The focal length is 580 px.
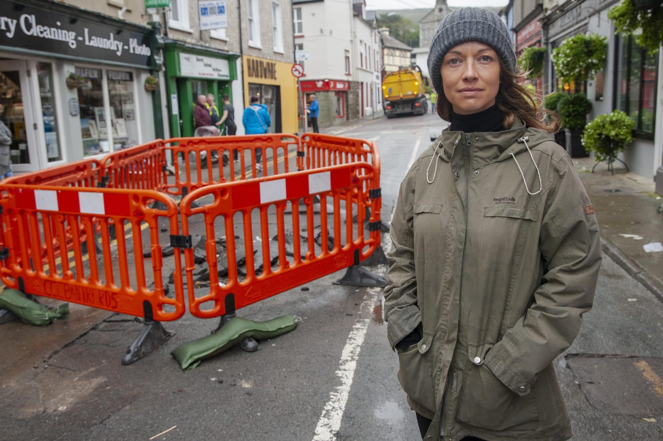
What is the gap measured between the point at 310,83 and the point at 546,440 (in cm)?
4067

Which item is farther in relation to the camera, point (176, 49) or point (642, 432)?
point (176, 49)

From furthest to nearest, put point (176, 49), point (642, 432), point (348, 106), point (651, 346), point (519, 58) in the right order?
point (348, 106) → point (519, 58) → point (176, 49) → point (651, 346) → point (642, 432)

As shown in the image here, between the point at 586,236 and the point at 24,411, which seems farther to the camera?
the point at 24,411

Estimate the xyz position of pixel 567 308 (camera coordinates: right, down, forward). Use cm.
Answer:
(69, 26, 169)

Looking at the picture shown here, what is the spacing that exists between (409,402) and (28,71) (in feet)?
39.5

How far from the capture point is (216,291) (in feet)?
14.9

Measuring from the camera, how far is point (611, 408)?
137 inches

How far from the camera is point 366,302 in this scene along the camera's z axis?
17.9 ft

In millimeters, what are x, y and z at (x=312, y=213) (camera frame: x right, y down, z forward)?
(-199, -76, 6058)

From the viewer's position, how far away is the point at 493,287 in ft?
5.76

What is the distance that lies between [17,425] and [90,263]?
159cm

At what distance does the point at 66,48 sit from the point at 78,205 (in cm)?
925

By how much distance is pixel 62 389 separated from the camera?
3959 mm

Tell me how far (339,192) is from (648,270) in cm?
329

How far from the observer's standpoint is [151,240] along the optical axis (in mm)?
4286

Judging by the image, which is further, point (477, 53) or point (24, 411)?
point (24, 411)

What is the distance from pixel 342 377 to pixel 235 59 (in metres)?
19.1

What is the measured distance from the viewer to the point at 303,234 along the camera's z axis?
26.6 ft

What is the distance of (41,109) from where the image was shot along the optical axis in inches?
474

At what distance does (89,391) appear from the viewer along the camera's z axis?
391 centimetres

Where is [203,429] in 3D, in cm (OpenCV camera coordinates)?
(-74, 121, 338)

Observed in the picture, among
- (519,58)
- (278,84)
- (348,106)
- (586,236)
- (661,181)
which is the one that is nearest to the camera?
(586,236)
